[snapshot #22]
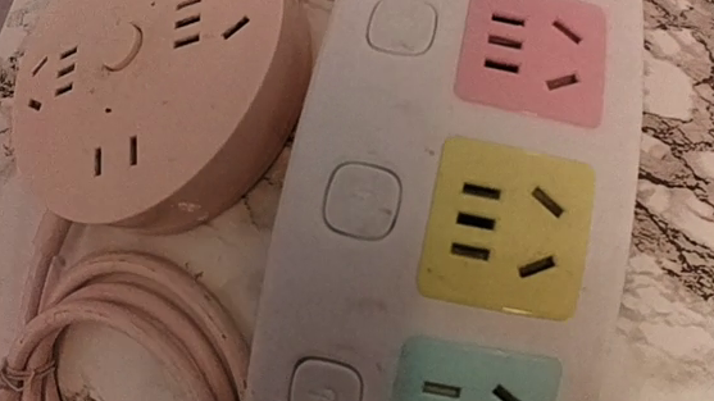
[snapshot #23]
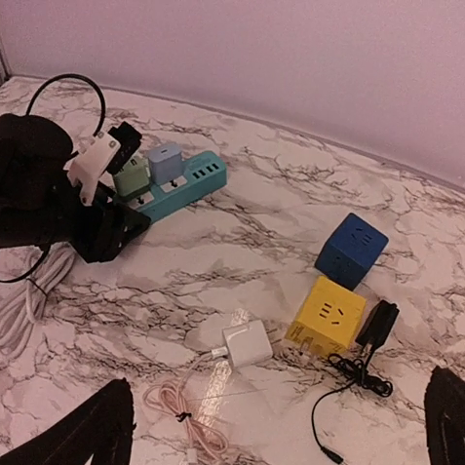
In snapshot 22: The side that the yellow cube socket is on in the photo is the right.
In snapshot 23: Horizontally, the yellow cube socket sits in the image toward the right.
